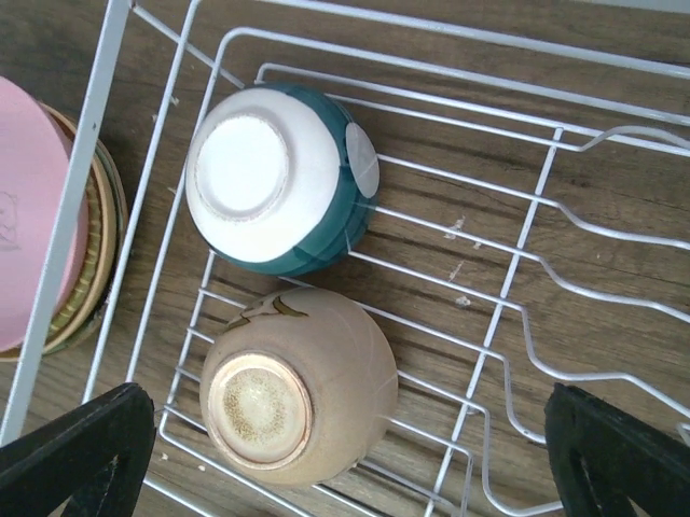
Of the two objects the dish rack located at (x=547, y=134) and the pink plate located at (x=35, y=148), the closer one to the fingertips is the dish rack.
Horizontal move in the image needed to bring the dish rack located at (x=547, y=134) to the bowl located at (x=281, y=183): left.
